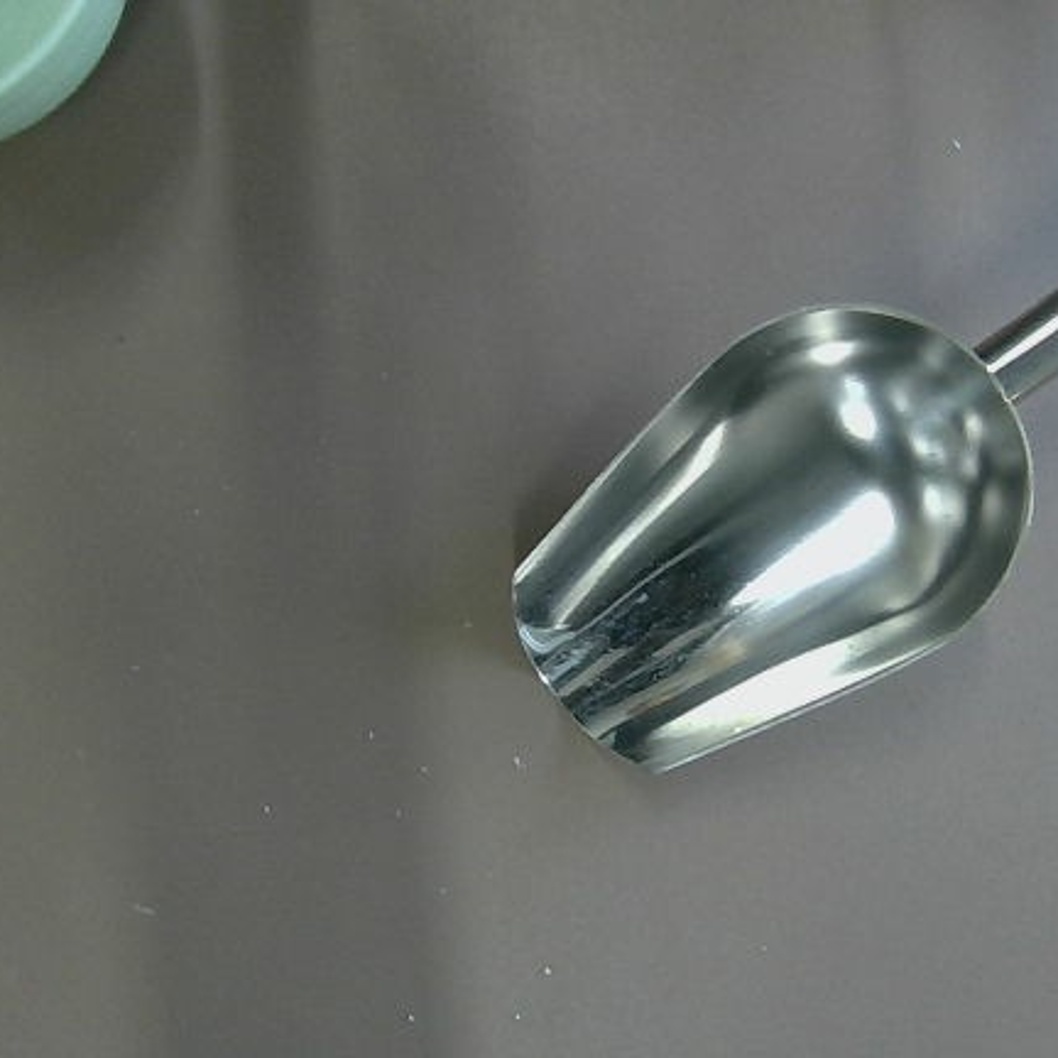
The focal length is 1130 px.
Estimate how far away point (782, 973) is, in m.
0.337
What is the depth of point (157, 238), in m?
0.332
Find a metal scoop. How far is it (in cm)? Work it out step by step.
Location: (780, 525)
Endpoints: (829, 309), (1025, 529)
Apparent size = √((1025 - 829)² + (529 - 309)²) = 295 px
Real size ≈ 7.7 cm
Distance from the camera = focal length × real size / apparent size = 1130 × 7.7 / 295 = 29.5 cm
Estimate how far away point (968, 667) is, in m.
0.337
